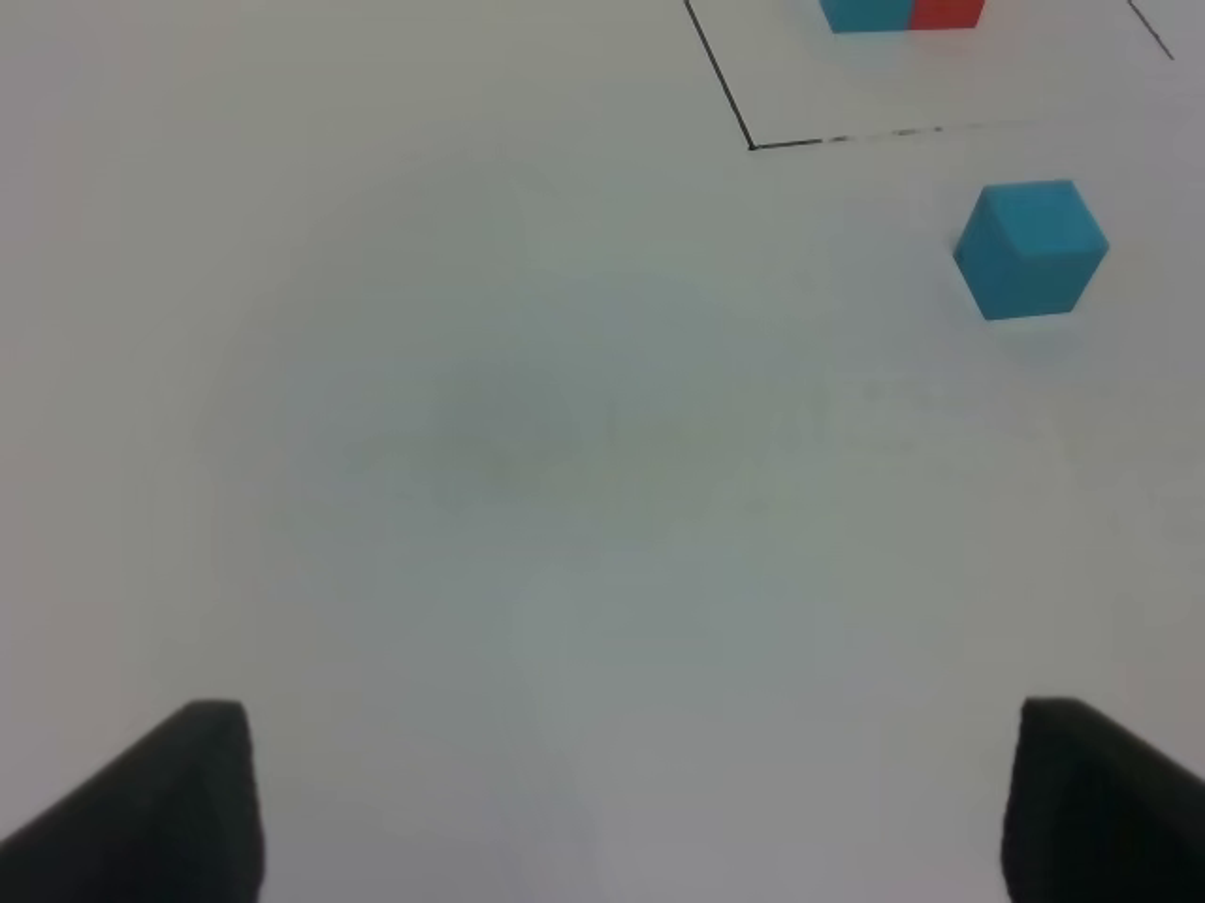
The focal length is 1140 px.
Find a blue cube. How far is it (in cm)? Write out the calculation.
Pixel: (1028, 247)
Edges: (955, 256), (1107, 243)
Apparent span = √((1107 − 955)² + (256 − 243)²) = 153 px
Physical span ≈ 5.9 cm
Depth = focal length × physical span / apparent span = 1140 × 5.9 / 153 = 44.0 cm
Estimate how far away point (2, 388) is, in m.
0.397
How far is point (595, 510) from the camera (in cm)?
39.5
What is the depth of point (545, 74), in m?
0.526
